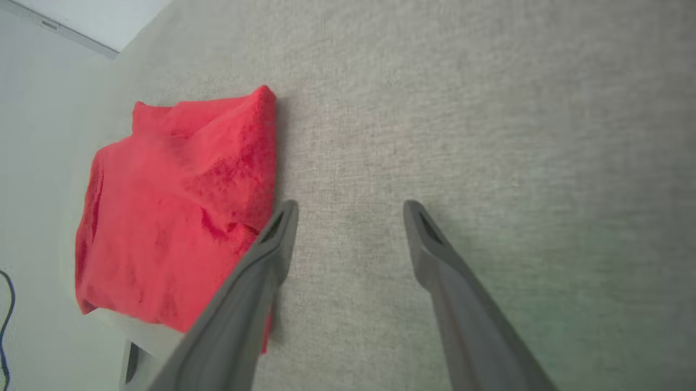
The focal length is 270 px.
the spot at pixel <448, 189> depth (centimetres): 10.9
d(the garment at <173, 217>, the spot at pixel <522, 167>) (centimetres): 19.1
the spot at pixel <636, 217> camera distance (centimetres): 7.9
